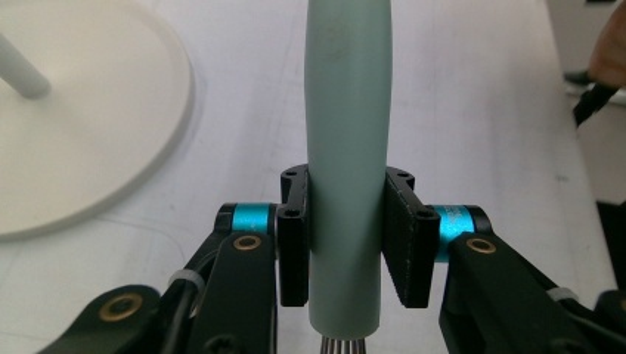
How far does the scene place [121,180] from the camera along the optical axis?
0.196 m

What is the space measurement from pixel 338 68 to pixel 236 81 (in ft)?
0.643

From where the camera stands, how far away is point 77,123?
0.210 meters

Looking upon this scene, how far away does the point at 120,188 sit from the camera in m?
0.195

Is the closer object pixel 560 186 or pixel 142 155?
pixel 142 155

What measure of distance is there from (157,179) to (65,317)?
9.0 cm

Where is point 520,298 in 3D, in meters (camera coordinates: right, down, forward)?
(0.035, 0.021, 0.054)

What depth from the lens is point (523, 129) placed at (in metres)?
0.258

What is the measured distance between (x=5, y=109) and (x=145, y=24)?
0.366ft

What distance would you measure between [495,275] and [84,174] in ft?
0.729

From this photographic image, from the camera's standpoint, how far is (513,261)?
0.212 feet

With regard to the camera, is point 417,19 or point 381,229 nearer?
point 381,229

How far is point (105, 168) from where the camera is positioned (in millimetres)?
198

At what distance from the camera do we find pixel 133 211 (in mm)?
201

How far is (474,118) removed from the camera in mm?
257

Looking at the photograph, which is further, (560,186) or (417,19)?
(417,19)

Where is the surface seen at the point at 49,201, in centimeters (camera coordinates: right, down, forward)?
(-15.5, 1.4, 18.7)

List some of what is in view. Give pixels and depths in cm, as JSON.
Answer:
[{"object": "handle", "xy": [347, 148], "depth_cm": 7.5}]
